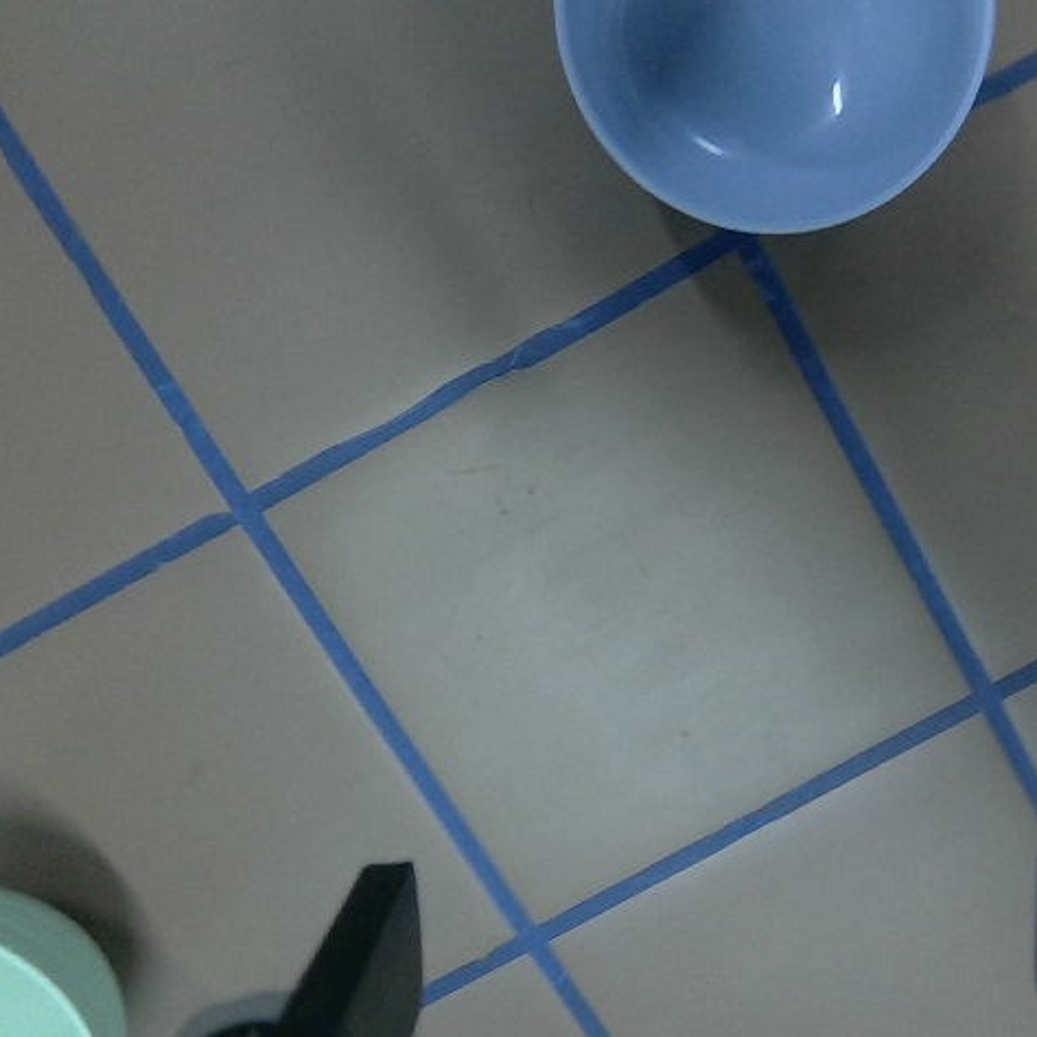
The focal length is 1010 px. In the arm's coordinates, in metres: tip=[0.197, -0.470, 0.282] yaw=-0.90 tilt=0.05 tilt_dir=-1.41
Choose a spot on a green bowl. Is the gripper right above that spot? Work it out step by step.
Green bowl: pixel (64, 987)
Spot straight below the gripper: (647, 558)
Error right in the picture ≈ -0.234 m
Error up in the picture ≈ -0.152 m
Picture right, in the arm's axes = (cos(yaw), sin(yaw)) = (cos(-0.90), sin(-0.90)) = (0.622, -0.783)
Picture up, in the arm's axes = (-sin(yaw), cos(yaw)) = (0.783, 0.622)
Move = error right × picture right + error up × picture up = -0.234 × (0.622, -0.783) + (-0.152) × (0.783, 0.622) = (-0.265, 0.089) m
New position = tip + move = (0.197, -0.470) + (-0.265, 0.089) = (-0.068, -0.381) m
Length of the move = √((-0.265)² + 0.089²) = 0.280 m
Lined up (within 0.02 m)? 0.280 ≥ 0.02, so no
